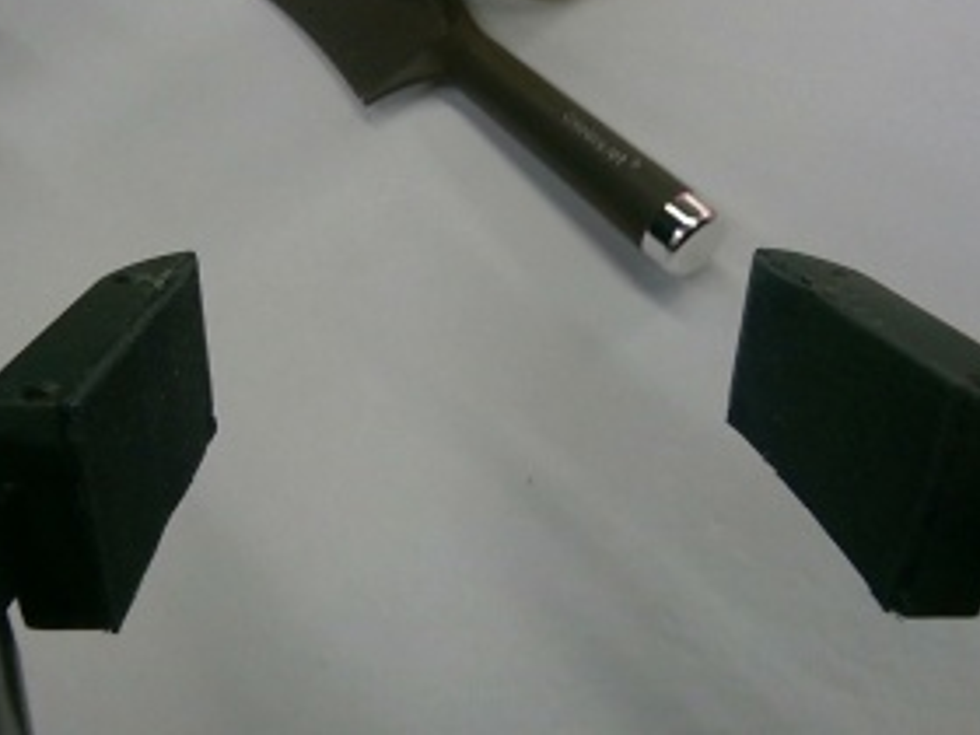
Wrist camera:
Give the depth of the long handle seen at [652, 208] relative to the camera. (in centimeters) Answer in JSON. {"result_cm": 18.3}
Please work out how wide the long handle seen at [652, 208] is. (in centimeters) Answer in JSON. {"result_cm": 1.6}
